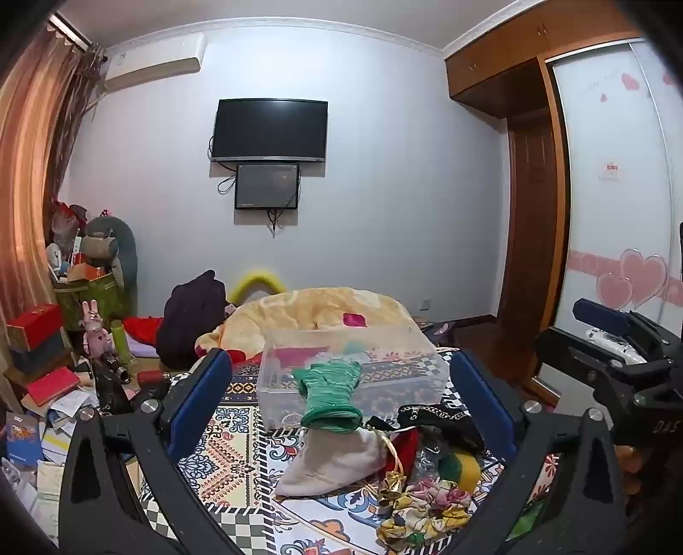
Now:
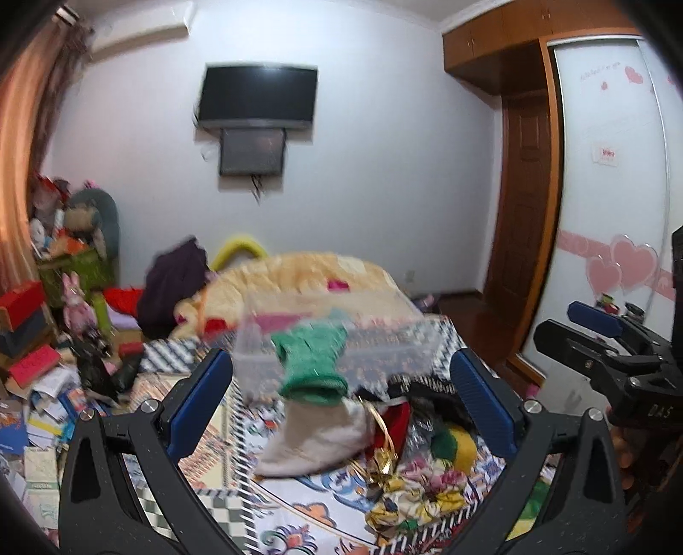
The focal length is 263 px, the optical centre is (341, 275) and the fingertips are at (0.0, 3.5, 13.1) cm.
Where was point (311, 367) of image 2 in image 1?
[329, 400]
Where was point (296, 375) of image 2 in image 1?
[315, 407]
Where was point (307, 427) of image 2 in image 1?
[325, 453]
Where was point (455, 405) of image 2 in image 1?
[462, 432]
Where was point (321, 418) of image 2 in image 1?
[337, 444]
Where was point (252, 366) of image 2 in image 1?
[274, 398]
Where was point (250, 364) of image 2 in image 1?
[272, 396]
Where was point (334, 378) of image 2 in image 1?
[350, 409]
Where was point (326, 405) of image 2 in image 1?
[342, 433]
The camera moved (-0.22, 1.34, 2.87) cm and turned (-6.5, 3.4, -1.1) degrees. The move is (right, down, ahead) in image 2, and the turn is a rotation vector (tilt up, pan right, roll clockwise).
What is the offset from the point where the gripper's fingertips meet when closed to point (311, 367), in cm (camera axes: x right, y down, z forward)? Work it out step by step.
Match in image 1: (329, 400)
Lens distortion: small
With the camera's turn undone = (329, 400) rotated by (6.5, -3.4, 1.1) degrees = (312, 365)
Parallax in y = 365 - 367 = -2 px, too small to triangulate
Depth ≈ 21.5 cm
Right of the camera ≈ -2.6 cm
Down from the camera ≈ 7.9 cm
Offset = (right, down, depth) - fingertips = (-2.6, 7.9, 21.5) - (0.0, 3.5, 13.1) = (-2.6, 4.4, 8.4) cm
If I closed now, would that point be between the fingertips? no
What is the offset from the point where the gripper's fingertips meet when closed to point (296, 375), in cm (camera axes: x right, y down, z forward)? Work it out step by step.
Match in image 1: (315, 407)
Lens distortion: small
With the camera's turn undone = (315, 407) rotated by (6.5, -3.4, 1.1) degrees = (299, 372)
Parallax in x = 299 - 296 = 3 px, too small to triangulate
Depth ≈ 20.3 cm
Right of the camera ≈ -3.7 cm
Down from the camera ≈ 8.2 cm
Offset = (right, down, depth) - fingertips = (-3.7, 8.2, 20.3) - (0.0, 3.5, 13.1) = (-3.7, 4.7, 7.2) cm
If I closed now, would that point be between the fingertips? no
